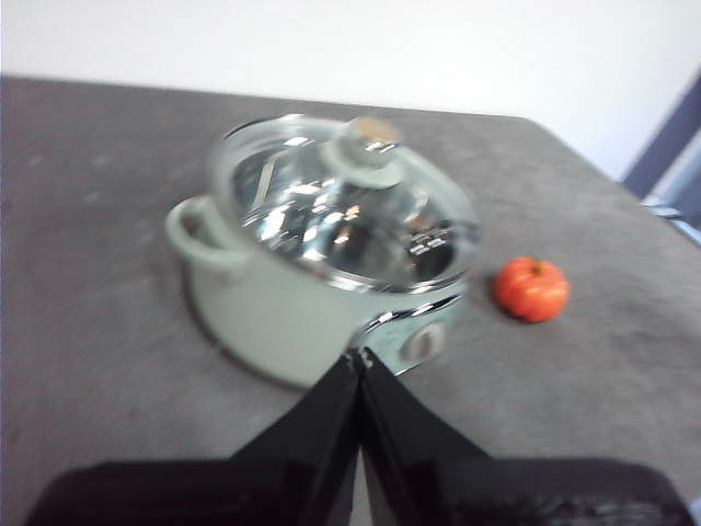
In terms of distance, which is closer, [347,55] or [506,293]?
[506,293]

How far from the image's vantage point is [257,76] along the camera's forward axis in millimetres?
837

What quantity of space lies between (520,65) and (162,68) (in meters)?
0.737

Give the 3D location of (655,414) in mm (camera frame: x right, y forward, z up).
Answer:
(318, 535, -162)

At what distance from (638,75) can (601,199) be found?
581 millimetres

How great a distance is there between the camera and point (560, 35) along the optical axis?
107.2cm

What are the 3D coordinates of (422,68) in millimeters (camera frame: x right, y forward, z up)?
(125, 975, 382)

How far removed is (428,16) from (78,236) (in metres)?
0.710

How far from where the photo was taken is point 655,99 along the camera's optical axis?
4.637ft

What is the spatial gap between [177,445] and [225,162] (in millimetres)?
220

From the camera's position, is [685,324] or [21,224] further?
[685,324]

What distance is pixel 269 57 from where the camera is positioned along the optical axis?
82.1cm

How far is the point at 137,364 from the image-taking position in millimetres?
400

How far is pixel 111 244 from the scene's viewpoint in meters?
0.491

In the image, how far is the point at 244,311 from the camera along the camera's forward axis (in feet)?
1.229

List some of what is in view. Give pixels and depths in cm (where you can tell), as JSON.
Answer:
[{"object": "blue-grey strip", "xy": [668, 153]}, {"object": "pot", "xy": [318, 275], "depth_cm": 33.7}]

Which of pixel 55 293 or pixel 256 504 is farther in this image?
pixel 55 293

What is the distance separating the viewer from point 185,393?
39.4 centimetres
